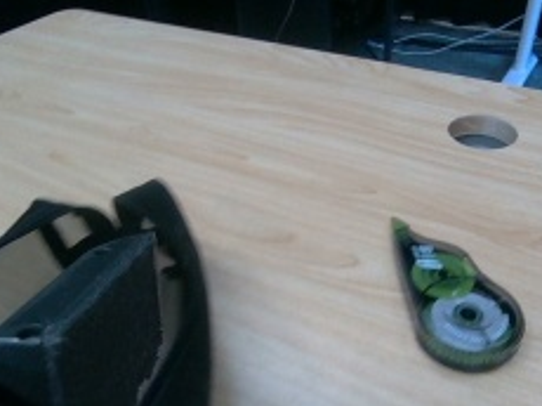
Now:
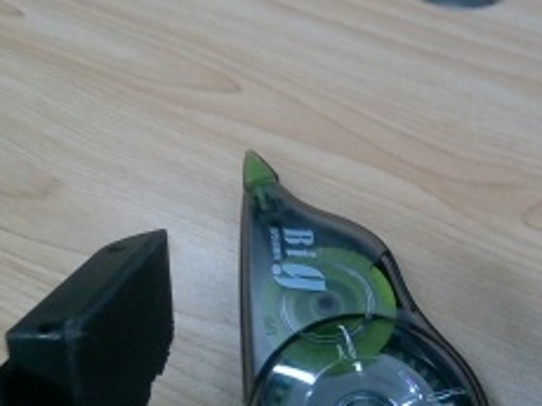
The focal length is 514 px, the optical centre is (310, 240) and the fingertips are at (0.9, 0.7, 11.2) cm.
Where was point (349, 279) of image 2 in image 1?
[452, 265]
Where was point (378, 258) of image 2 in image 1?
[462, 257]
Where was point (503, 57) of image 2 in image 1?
[514, 173]
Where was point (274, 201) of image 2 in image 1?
[409, 237]
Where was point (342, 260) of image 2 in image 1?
[447, 258]
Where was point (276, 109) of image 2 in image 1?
[397, 201]
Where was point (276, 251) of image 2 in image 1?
[416, 254]
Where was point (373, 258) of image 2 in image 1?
[460, 258]
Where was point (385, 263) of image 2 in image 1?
[467, 259]
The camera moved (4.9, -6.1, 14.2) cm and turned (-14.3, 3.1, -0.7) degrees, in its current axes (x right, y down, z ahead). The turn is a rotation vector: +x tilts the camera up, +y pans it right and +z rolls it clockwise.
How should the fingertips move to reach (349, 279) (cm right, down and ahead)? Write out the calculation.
Same point in image 1: (452, 265)
Lens distortion: small
Corrected for the turn = (452, 265) rotated by (14.3, -3.1, 0.7) degrees = (425, 137)
Shift in y = 137 - 279 = -142 px
Pixels from centre = 137 - 240 = -103 px
Depth = (focal length * move down - pixels from centre * move ahead) / shift = (514 * (-6.1) - (-103) * 14.2) / (-142) = (-3135.4 - (-1462.6)) / (-142) = -1672.8 / (-142) = 11.8 cm
Right of the camera = (x - centre x) * depth / focal length = (349 - 310) * 11.8 / 514 = 0.9 cm
Down from the camera = (y - centre y) * depth / focal length = (279 - 240) * 11.8 / 514 = 0.9 cm
From the fingertips = (right, down, depth) - fingertips = (0.9, 0.9, 11.8) - (0.9, 0.7, 11.2) = (0.0, 0.2, 0.6) cm
Between the fingers? yes
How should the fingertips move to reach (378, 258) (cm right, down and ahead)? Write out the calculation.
Same point in image 1: (462, 257)
Lens distortion: small
Corrected for the turn = (462, 257) rotated by (14.3, -3.1, 0.7) degrees = (436, 129)
Shift in y = 129 - 258 = -129 px
Pixels from centre = 129 - 240 = -111 px
Depth = (focal length * move down - pixels from centre * move ahead) / shift = (514 * (-6.1) - (-111) * 14.2) / (-129) = (-3135.4 - (-1576.2)) / (-129) = -1559.2 / (-129) = 12.1 cm
Right of the camera = (x - centre x) * depth / focal length = (378 - 310) * 12.1 / 514 = 1.6 cm
Down from the camera = (y - centre y) * depth / focal length = (258 - 240) * 12.1 / 514 = 0.4 cm
From the fingertips = (right, down, depth) - fingertips = (1.6, 0.4, 12.1) - (0.9, 0.7, 11.2) = (0.7, -0.3, 0.9) cm
Between the fingers? maybe
